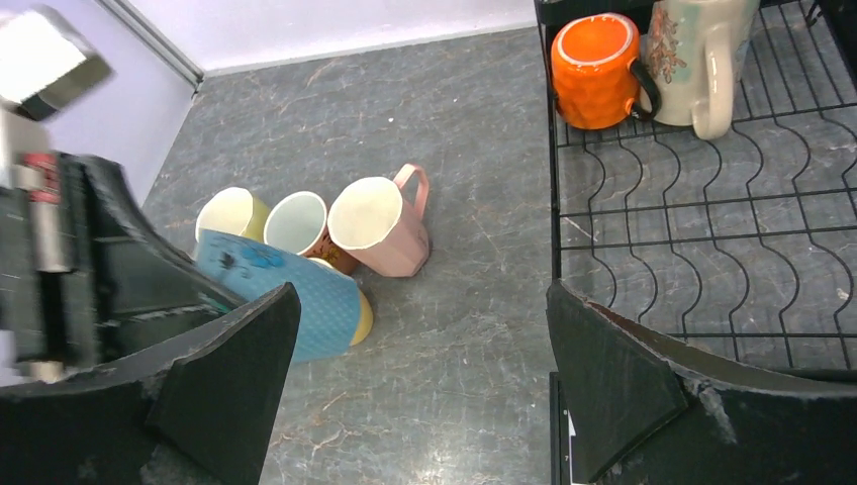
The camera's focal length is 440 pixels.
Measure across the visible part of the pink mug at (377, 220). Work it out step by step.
Real span ≈ 10.3 cm
Opposite edges: (376, 177), (380, 274)
Span in pixels = √((380 − 376)² + (274 − 177)²) = 97 px
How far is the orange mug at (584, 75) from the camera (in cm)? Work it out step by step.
Real span ≈ 8.6 cm
Opposite edges: (552, 85), (638, 60)
Span in pixels = √((638 − 552)² + (85 − 60)²) = 90 px
Distance = focal length × real span / span in pixels = 440 × 8.6 / 90 = 42.0 cm
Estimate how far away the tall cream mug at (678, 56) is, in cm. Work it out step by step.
Real span ≈ 8.1 cm
Opposite edges: (646, 49), (738, 71)
Span in pixels = √((738 − 646)² + (71 − 49)²) = 95 px
Distance = focal length × real span / span in pixels = 440 × 8.1 / 95 = 37.5 cm
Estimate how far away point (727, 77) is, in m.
0.365
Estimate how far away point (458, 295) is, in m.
0.487
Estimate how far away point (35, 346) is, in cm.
17.7
